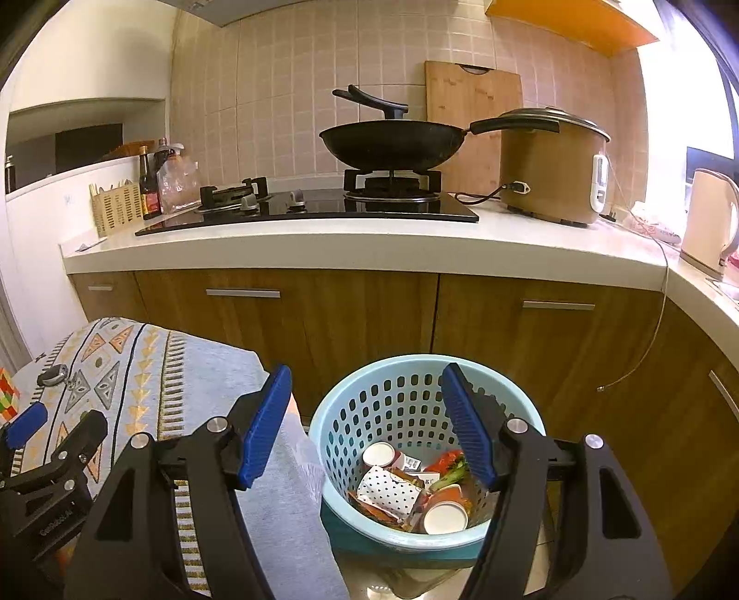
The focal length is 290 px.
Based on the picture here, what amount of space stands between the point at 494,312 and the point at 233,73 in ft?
3.706

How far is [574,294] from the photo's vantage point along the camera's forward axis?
0.357 m

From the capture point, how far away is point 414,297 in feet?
1.308

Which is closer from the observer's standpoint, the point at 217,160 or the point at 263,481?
the point at 263,481

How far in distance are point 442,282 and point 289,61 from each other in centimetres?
91.8

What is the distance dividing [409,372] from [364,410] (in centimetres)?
8.5

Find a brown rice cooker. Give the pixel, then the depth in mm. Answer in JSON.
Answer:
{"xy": [549, 166], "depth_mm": 428}

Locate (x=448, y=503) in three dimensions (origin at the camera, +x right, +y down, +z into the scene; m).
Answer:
(0.092, 0.236, 0.261)

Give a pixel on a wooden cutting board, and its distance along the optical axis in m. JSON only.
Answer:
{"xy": [470, 93], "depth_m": 0.658}

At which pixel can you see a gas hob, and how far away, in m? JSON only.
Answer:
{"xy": [314, 210], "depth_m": 0.455}

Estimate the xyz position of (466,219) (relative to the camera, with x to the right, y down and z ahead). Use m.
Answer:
(0.148, -0.123, 0.404)

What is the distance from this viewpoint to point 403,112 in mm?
520

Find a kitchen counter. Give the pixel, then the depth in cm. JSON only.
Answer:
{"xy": [323, 251], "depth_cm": 36.6}

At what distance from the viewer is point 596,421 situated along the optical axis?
483mm

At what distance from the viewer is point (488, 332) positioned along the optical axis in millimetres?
411

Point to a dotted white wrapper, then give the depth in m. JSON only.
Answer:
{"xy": [388, 489], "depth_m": 0.330}

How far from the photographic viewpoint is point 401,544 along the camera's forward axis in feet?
0.559

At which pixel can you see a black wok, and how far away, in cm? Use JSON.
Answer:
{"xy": [393, 145], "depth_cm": 45.7}

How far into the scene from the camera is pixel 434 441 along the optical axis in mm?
443

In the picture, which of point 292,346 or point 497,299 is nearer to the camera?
point 497,299

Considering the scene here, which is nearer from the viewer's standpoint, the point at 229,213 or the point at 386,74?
the point at 229,213

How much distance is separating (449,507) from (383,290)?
0.302 m

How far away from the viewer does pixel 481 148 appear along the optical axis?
2.328 ft
